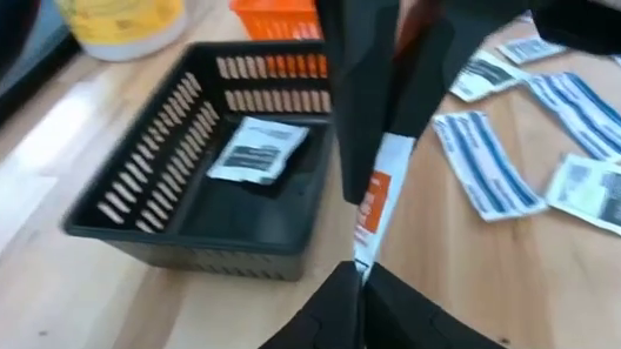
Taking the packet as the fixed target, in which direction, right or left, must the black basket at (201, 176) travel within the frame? Right.
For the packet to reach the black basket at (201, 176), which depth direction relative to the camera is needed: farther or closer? Farther.
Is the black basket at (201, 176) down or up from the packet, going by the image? Up.
